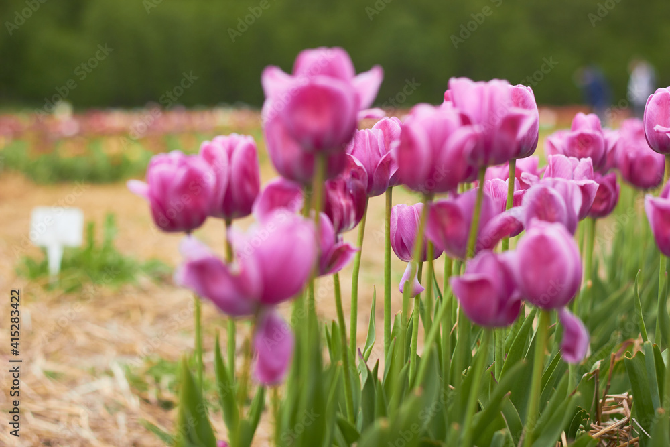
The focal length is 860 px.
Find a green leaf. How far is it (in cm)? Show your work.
Position in the image: (225, 390)
Edges: (216, 334), (233, 431)
Size in the image = √((233 − 216)² + (431 − 334)²) = 98 px
Actual size ≈ 9.3 cm
Depth = focal length × actual size ÷ size in the image = 860 × 9.3 ÷ 98 = 81.6 cm
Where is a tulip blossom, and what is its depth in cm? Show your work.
Position in the image: (252, 265)
Edges: (177, 283), (315, 244)
Size in the image = √((315 − 177)² + (283 − 244)²) = 143 px
Actual size ≈ 11.8 cm
Depth = focal length × actual size ÷ size in the image = 860 × 11.8 ÷ 143 = 71.0 cm
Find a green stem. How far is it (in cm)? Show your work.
Position in the image: (386, 271)
Edges: (385, 357), (389, 187)
Size in the image = √((389 − 385)² + (357 − 187)²) = 170 px
Actual size ≈ 17.7 cm
Depth = focal length × actual size ÷ size in the image = 860 × 17.7 ÷ 170 = 89.5 cm
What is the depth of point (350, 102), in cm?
71.2
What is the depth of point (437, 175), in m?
0.744
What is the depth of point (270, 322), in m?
0.711
